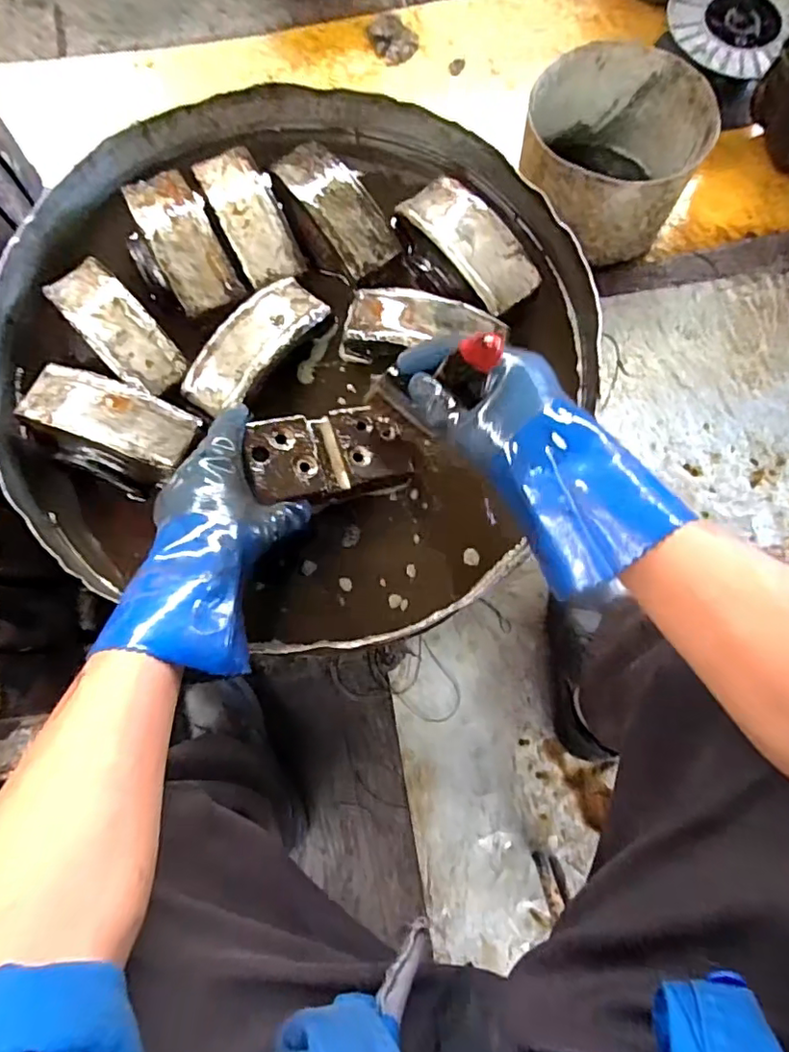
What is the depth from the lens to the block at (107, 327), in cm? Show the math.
Edges: (68, 273), (169, 389)
Actual size across the line of sight ≈ 14.6 cm
Size in pixels = √((169 − 68)² + (389 − 273)²) = 154 px
Focal length ≈ 580 px
Depth = focal length × actual size ÷ size in pixels = 580 × 14.6 ÷ 154 = 55.0 cm
